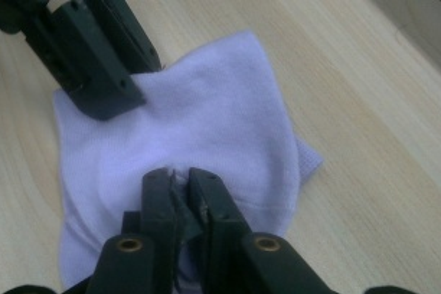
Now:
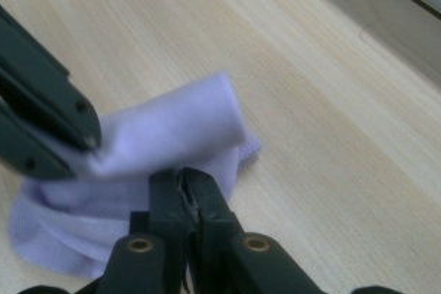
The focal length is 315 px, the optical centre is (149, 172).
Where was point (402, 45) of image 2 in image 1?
[435, 50]
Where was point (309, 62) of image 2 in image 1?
[344, 58]
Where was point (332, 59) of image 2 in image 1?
[367, 58]
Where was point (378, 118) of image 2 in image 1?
[408, 122]
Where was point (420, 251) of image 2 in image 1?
[440, 253]
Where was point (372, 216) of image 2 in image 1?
[398, 217]
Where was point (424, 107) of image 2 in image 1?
out of view
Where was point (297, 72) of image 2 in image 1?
[333, 67]
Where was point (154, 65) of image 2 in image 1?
[188, 44]
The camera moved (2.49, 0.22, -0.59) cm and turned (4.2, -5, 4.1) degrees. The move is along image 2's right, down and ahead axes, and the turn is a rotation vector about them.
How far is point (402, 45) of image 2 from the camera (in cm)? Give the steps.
Match in image 1: (435, 50)
Lens distortion: small
With the camera's turn undone = (435, 50) rotated by (-4.2, 5, -4.1) degrees = (470, 45)
Shift in x = 470 - 402 = 68 px
Pixels from centre = 470 - 149 = 321 px
Depth = (focal length × move right - pixels from centre × move ahead) / shift = (315 × 2.49 - 321 × (-0.59)) / 68 = (784.35 - (-189.39)) / 68 = 973.74 / 68 = 14.3 cm
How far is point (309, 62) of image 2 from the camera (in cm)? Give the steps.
Match in image 1: (344, 58)
Lens distortion: small
With the camera's turn undone = (344, 58) rotated by (-4.2, 5, -4.1) degrees = (370, 63)
Shift in x = 370 - 309 = 61 px
Pixels from centre = 370 - 149 = 221 px
Depth = (focal length × move right - pixels from centre × move ahead) / shift = (315 × 2.49 - 221 × (-0.59)) / 61 = (784.35 - (-130.39)) / 61 = 914.74 / 61 = 15.0 cm
